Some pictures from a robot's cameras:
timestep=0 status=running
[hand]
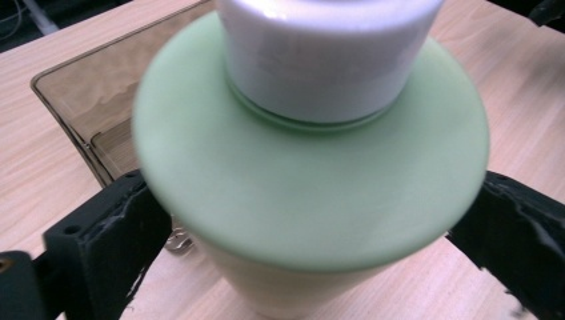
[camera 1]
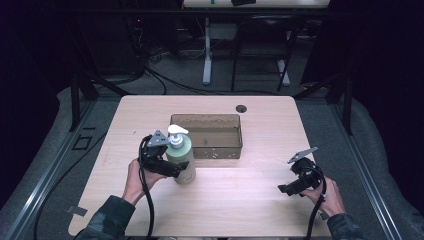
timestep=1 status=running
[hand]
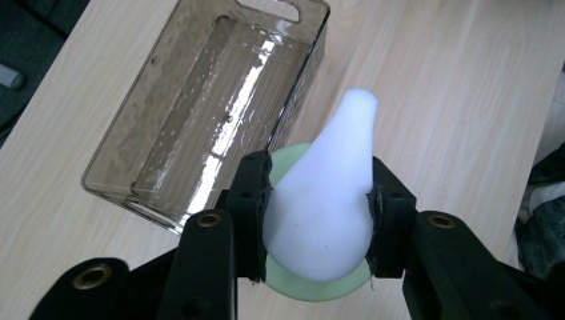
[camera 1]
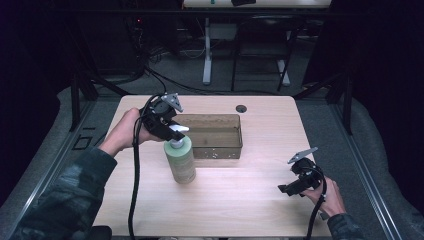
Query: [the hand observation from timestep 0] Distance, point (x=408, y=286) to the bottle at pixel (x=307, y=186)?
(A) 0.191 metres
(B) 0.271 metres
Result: A
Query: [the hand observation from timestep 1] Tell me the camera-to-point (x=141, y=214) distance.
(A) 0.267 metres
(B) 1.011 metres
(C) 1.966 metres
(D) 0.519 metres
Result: A
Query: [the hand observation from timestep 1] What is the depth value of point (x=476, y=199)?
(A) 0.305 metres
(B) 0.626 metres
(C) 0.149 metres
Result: A
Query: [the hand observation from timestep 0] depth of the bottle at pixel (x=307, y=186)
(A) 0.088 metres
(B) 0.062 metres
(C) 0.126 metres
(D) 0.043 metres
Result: B
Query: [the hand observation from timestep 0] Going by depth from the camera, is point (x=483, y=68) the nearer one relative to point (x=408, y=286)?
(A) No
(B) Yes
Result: A
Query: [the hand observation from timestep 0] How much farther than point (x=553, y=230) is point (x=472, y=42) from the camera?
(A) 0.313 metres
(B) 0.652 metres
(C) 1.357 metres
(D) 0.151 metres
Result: A
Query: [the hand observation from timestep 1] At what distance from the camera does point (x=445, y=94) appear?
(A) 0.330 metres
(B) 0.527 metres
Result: A
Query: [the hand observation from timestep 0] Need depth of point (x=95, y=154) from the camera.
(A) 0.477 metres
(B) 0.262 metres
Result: B
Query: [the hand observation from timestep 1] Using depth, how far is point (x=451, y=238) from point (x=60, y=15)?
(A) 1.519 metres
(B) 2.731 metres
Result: A
